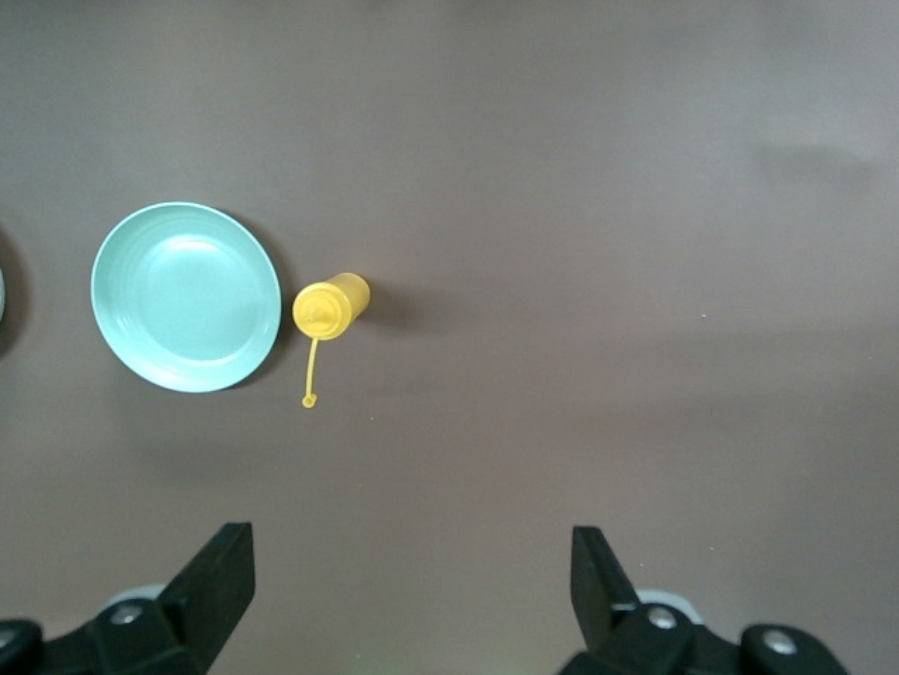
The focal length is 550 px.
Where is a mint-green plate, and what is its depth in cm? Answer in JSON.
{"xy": [186, 294], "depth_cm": 58.3}
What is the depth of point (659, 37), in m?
0.533
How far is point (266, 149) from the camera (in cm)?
55.7
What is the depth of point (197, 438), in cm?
62.1
